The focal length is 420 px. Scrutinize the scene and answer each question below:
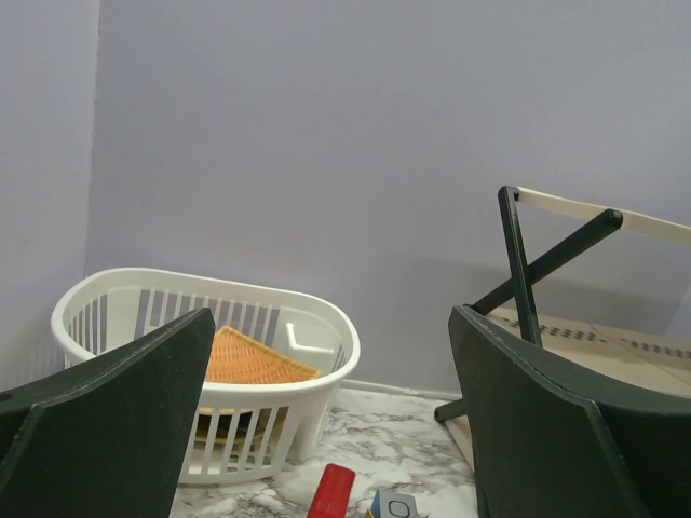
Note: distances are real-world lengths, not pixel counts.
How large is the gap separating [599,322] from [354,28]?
757 mm

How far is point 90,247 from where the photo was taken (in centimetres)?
71.0

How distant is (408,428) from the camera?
2.394ft

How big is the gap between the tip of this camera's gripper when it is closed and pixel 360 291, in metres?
0.658

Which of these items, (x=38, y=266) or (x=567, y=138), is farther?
(x=567, y=138)

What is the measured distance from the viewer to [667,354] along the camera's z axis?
2.368 feet

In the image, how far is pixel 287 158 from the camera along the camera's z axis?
0.718m

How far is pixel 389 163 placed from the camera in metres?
0.745

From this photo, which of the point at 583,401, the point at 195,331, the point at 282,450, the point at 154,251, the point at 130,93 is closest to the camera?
the point at 583,401

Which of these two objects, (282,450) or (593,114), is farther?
(593,114)

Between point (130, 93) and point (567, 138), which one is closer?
point (130, 93)

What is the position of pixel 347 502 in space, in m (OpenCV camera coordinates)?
(-0.001, 0.273, 0.482)

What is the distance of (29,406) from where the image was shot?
68 mm

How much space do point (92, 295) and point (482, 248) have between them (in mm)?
669

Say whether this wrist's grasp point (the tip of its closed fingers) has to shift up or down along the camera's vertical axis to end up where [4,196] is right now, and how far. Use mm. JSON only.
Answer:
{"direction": "up", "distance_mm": 93}

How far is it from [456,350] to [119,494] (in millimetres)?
107

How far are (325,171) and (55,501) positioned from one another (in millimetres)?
692

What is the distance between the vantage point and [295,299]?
2.520 ft

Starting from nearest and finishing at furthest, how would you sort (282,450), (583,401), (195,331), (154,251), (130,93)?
(583,401) < (195,331) < (282,450) < (130,93) < (154,251)

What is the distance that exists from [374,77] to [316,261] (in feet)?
1.087

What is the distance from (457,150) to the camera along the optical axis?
2.478ft

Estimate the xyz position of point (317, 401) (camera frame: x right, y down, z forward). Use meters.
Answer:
(-0.038, 0.173, 0.529)

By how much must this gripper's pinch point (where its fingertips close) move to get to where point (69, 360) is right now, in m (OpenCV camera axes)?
(-0.296, 0.086, 0.305)

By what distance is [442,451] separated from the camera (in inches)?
27.19

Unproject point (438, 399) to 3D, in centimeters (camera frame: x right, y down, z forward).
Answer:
(18.2, 27.3, 84.9)

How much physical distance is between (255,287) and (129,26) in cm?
44.8

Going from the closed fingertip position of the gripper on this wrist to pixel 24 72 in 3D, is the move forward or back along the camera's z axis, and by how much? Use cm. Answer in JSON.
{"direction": "forward", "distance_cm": 30.9}
